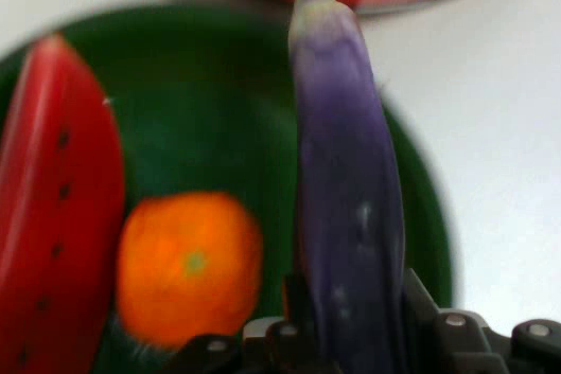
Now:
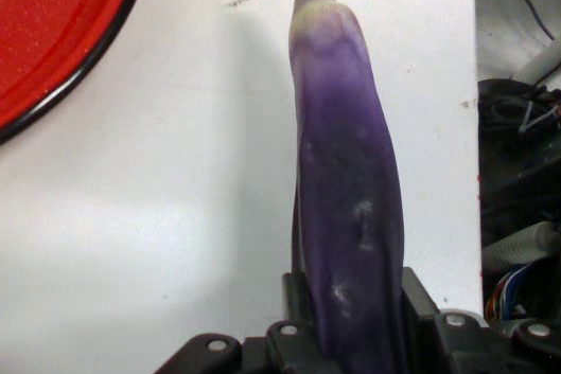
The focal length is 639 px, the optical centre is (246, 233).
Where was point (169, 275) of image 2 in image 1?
[555, 128]
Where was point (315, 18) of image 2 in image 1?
moved
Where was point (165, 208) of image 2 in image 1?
[556, 72]
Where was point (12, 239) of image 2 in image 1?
[437, 84]
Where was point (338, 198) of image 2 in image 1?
moved
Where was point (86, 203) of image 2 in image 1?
[495, 61]
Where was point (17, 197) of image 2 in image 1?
[442, 49]
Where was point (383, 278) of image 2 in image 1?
moved
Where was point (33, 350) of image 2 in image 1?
[449, 173]
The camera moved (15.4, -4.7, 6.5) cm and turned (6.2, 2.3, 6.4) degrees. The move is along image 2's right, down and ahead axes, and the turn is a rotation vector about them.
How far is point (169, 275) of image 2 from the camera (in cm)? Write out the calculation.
Match in image 1: (555, 128)
Lens distortion: small
Corrected for the turn = (555, 128) rotated by (-6.2, -2.3, -6.4) degrees = (511, 168)
Parallax in x = 511 - 169 = 342 px
Pixels from centre = 511 - 246 = 265 px
Depth = (focal length · move right - pixels from centre · move ahead) / parallax = (639 · 15.4 - 265 · 6.5) / 342 = (9840.6 - 1722.5) / 342 = 8118.1 / 342 = 23.7 cm
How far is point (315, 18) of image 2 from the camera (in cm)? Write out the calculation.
Match in image 1: it moved, so can't triangulate
Depth by eye ≈ 19.8 cm
